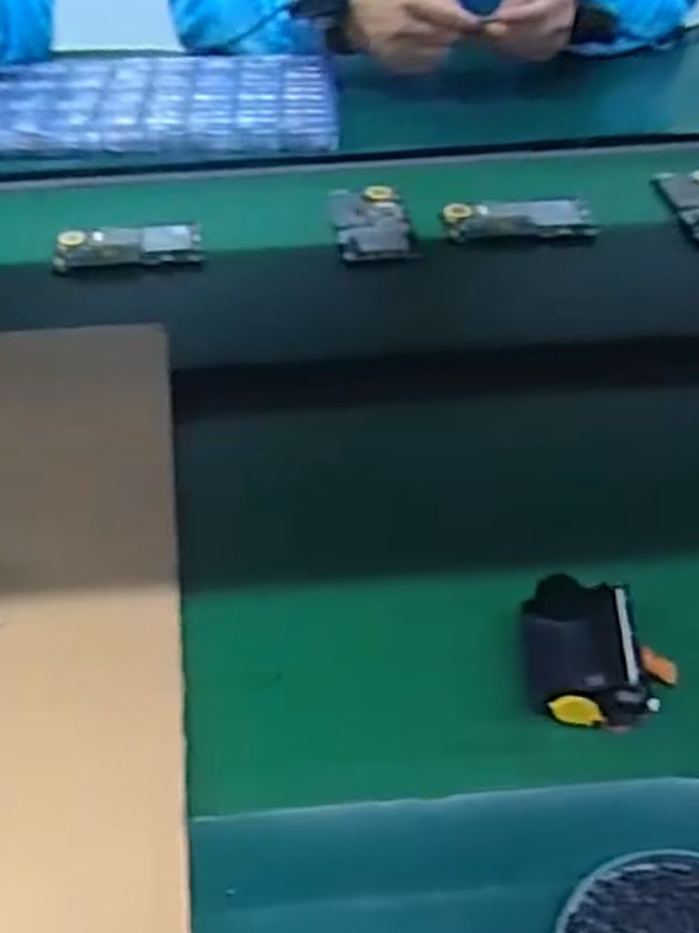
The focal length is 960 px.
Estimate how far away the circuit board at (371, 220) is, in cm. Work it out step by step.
Edge pixels: (331, 224), (411, 224)
Physical size ≈ 7.2 cm
Size in pixels = 411 − 331 = 80 px
Depth = focal length × physical size ÷ size in pixels = 960 × 7.2 ÷ 80 = 86.4 cm
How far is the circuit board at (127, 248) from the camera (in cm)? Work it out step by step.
Edge pixels: (53, 252), (201, 243)
Physical size ≈ 12.7 cm
Size in pixels = √((201 − 53)² + (252 − 243)²) = 148 px
Depth = focal length × physical size ÷ size in pixels = 960 × 12.7 ÷ 148 = 82.4 cm
